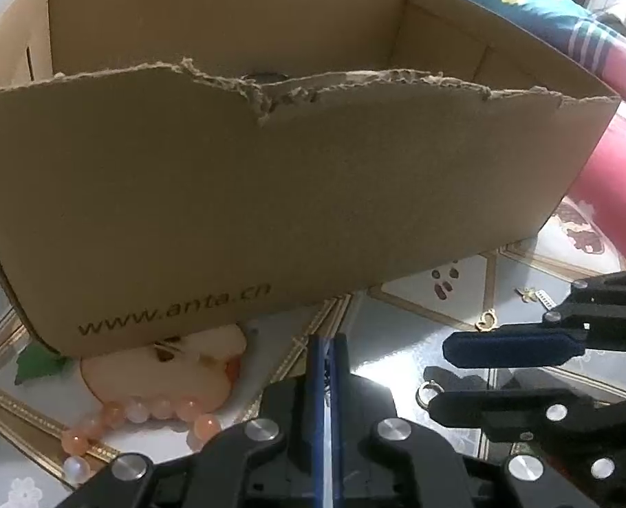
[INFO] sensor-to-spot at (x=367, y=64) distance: 35.4 cm
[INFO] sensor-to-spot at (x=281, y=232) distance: 14.2 cm
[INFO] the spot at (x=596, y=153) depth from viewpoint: 34.8 cm
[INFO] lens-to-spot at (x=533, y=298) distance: 22.2 cm
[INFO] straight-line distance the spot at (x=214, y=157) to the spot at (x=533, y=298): 19.9 cm
